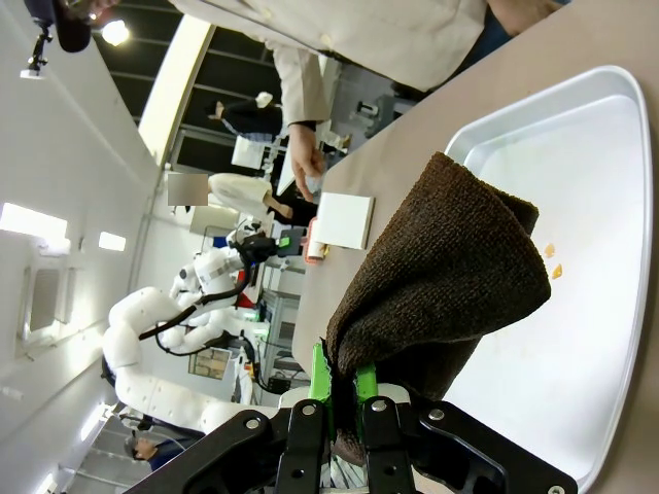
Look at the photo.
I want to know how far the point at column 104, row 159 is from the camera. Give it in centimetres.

323.2 cm

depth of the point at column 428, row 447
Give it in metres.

0.095 m

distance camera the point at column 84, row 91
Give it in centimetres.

236.1 cm

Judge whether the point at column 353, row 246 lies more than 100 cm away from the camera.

No

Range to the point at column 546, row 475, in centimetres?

6.7 cm

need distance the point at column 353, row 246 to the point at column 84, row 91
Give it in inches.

113.1 in

